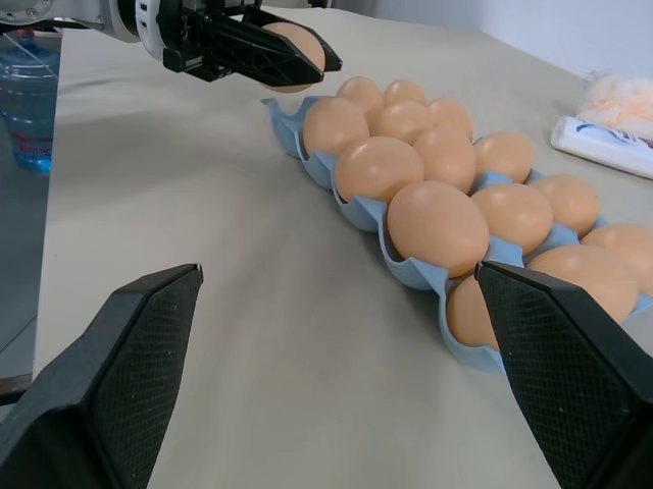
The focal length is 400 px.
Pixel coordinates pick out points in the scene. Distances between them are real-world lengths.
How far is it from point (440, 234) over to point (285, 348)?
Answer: 9 cm
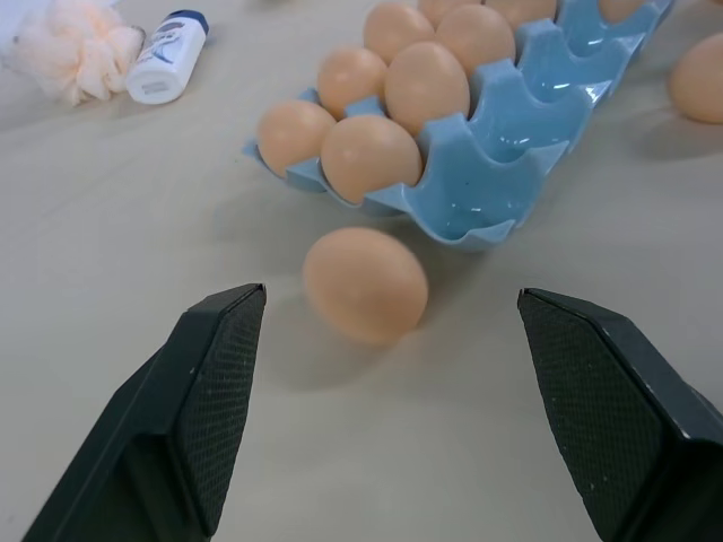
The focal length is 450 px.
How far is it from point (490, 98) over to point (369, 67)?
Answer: 6 cm
